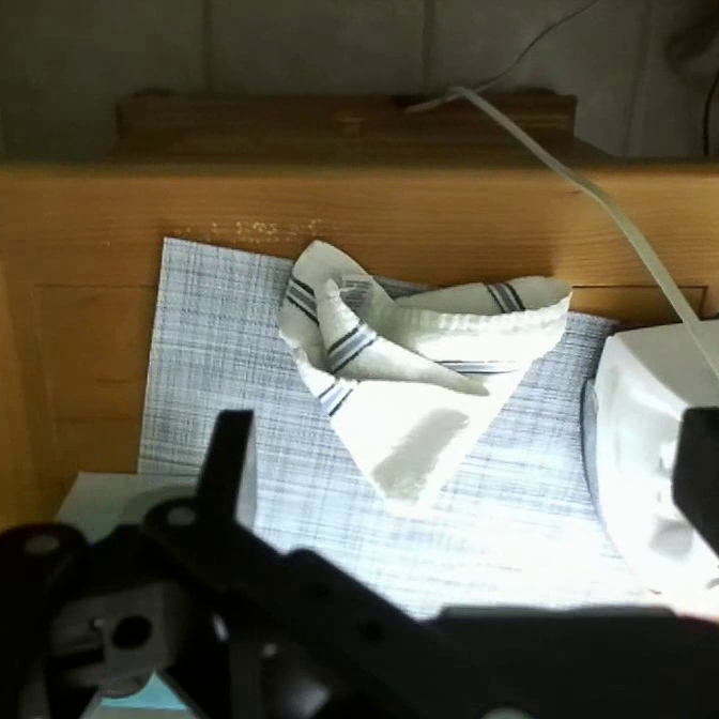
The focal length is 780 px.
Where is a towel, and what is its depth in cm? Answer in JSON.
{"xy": [414, 362], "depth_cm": 51.4}
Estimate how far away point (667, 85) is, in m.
1.12
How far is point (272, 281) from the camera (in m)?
0.56
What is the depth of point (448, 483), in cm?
63.2
